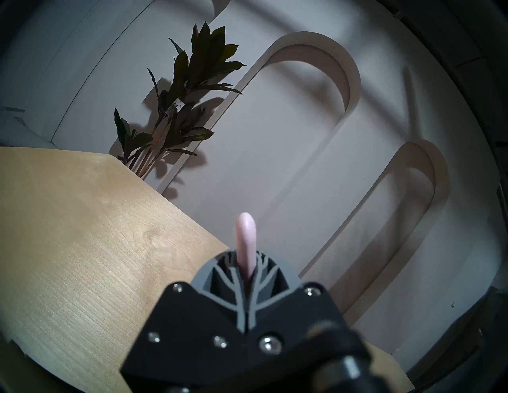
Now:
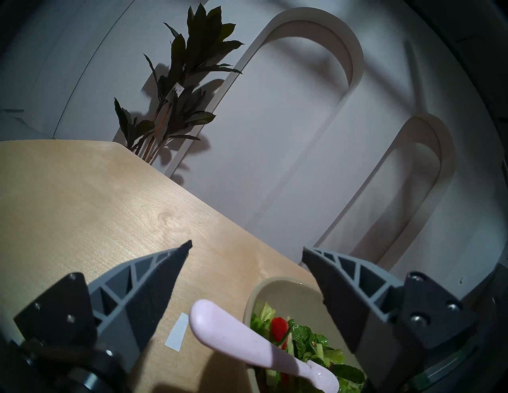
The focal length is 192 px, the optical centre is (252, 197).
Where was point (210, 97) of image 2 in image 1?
[209, 114]
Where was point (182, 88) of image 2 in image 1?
[182, 104]
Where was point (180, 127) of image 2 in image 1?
[177, 141]
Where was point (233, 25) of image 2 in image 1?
[236, 46]
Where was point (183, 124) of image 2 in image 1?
[181, 139]
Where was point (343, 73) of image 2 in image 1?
[340, 98]
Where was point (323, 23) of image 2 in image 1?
[323, 48]
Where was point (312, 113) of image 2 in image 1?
[308, 135]
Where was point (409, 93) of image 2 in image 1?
[404, 119]
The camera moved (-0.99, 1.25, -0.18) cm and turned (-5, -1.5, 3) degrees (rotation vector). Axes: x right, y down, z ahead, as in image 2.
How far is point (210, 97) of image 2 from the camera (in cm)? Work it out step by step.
In image 1: (209, 114)
Lens distortion: small
With the camera's turn undone = (209, 114) rotated by (5, 1.5, -3) degrees = (208, 96)
Shift in x = 208 - 210 = -2 px, too small to triangulate
Estimated depth ≈ 145.4 cm
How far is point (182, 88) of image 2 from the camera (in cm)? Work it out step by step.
In image 1: (182, 104)
Lens distortion: too large to triangulate
Estimated depth ≈ 126.4 cm
